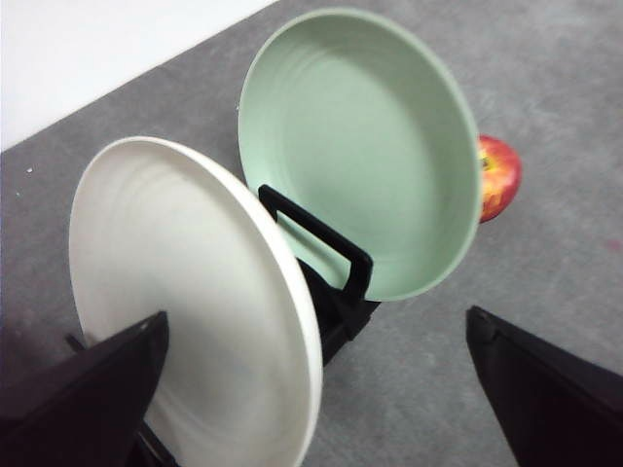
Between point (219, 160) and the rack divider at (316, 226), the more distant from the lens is point (219, 160).
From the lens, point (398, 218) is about 31.1 cm away.
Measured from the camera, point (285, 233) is 37.9 cm away.
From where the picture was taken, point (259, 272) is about 22.6 cm away.
